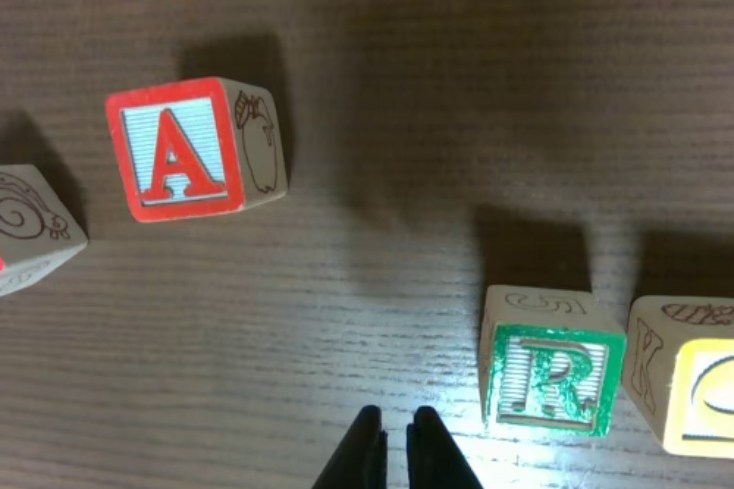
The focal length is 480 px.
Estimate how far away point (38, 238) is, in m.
0.134
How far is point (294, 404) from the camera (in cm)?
15.7
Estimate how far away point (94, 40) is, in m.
0.135
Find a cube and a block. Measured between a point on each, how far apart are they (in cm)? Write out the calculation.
Cube: at (720, 364), depth ≈ 10.6 cm
Block: at (194, 129), depth ≈ 10.7 cm
Offset in the image plane ≈ 12.9 cm
Depth offset = 10.7 - 10.6 = 0.1 cm
Straight-line distance = √(offset in the image plane² + depth offset²) = √(12.9² + 0.1²) = 12.9 cm
